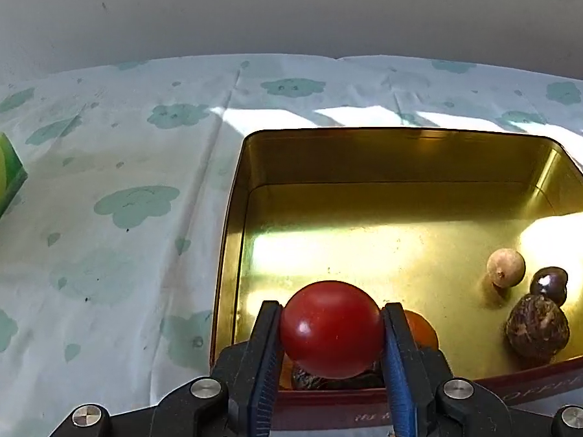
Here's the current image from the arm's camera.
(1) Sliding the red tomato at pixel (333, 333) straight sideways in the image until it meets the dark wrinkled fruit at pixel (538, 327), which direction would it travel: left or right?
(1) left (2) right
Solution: (2)
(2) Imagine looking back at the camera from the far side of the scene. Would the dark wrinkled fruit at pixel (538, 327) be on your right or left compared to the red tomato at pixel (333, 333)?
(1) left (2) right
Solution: (1)
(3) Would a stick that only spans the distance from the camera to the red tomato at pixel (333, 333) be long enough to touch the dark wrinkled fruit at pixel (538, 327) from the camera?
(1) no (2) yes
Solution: (1)
